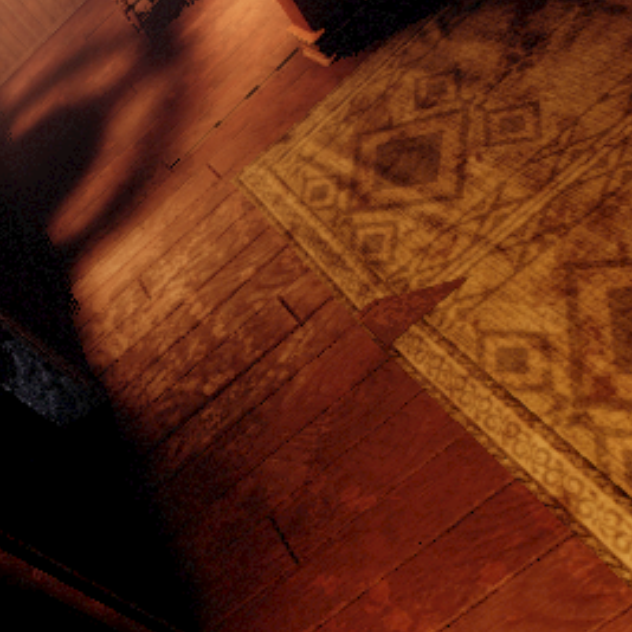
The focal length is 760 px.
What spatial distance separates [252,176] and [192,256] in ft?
1.91

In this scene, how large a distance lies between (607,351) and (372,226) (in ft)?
4.13

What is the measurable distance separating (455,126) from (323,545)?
205 centimetres

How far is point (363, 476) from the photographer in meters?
2.86

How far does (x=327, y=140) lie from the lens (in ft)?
13.8

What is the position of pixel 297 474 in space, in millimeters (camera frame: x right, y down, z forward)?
(-86, 626, 3009)

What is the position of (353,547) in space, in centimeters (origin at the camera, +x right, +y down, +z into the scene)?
(12, 81, 270)

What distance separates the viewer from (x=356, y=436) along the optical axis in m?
2.98

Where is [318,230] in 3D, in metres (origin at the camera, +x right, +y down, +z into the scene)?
(-0.01, -0.41, 3.80)

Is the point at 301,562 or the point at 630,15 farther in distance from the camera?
the point at 630,15

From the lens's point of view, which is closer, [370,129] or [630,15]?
[630,15]

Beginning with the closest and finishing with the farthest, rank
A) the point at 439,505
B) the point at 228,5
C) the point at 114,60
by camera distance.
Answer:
the point at 439,505
the point at 228,5
the point at 114,60

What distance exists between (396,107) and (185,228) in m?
1.35

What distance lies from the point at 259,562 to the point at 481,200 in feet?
5.69

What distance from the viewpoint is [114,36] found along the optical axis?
719cm

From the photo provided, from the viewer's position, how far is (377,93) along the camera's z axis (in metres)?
4.23

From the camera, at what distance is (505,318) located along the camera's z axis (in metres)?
2.96

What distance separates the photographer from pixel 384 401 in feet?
9.92

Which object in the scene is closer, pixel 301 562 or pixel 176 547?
pixel 301 562

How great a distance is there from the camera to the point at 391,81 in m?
4.22

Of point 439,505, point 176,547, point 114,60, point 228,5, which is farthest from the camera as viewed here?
point 114,60

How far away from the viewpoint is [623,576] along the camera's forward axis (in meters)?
2.26

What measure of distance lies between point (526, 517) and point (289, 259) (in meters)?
1.77
